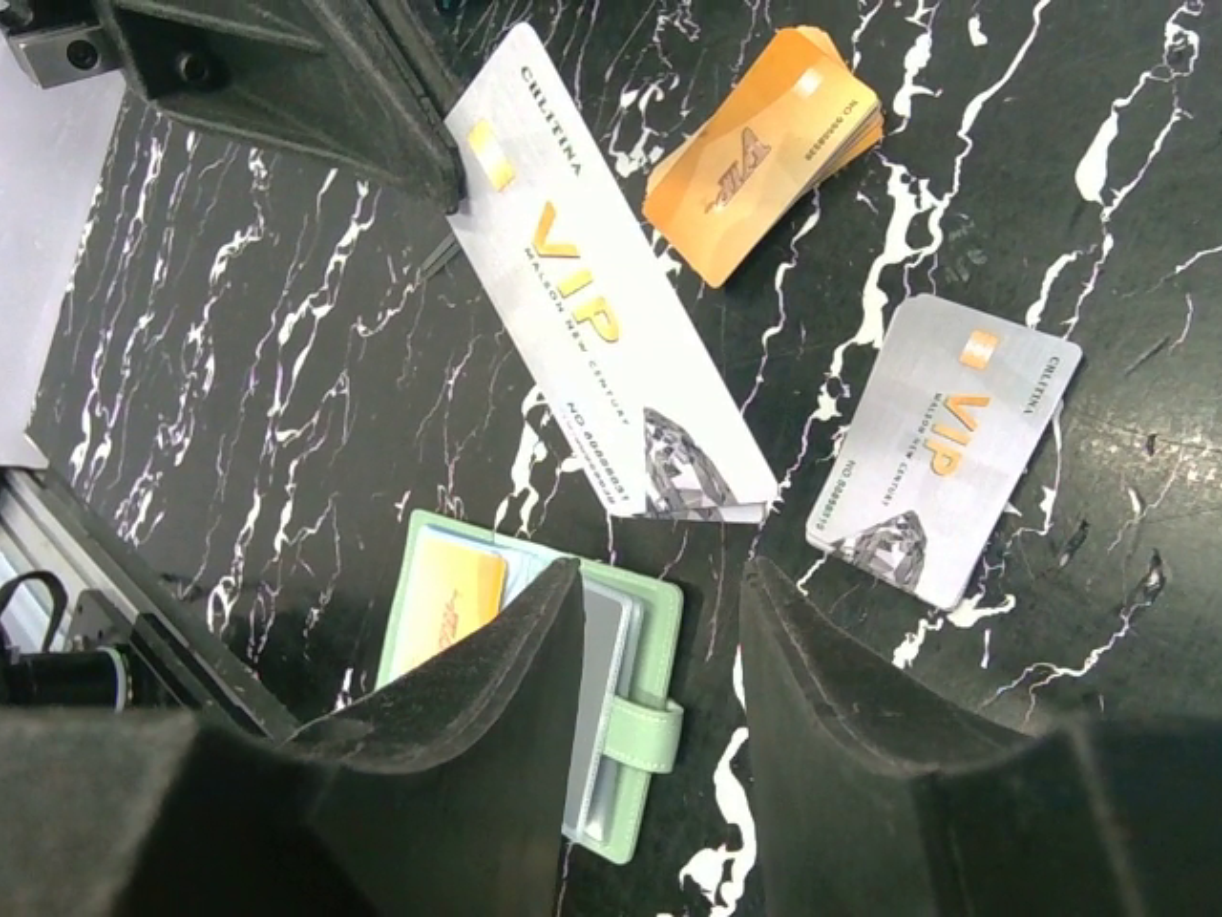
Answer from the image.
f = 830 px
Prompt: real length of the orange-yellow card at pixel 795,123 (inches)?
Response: Around 3.4 in long.

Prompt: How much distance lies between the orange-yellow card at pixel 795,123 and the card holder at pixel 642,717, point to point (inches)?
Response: About 8.6 in.

